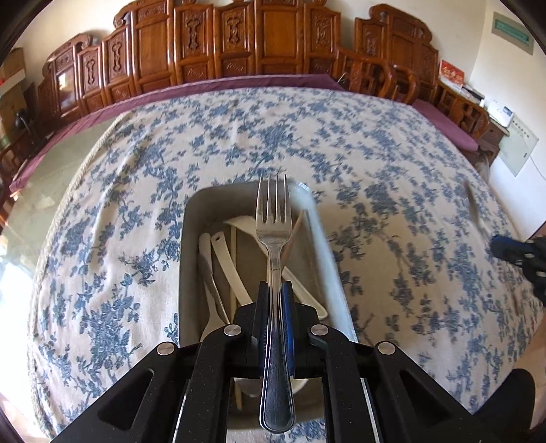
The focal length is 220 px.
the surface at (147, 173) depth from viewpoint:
299 mm
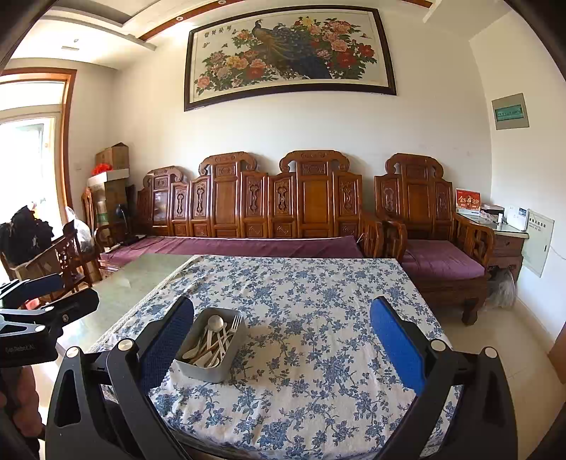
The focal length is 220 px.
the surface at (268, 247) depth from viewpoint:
1442 mm
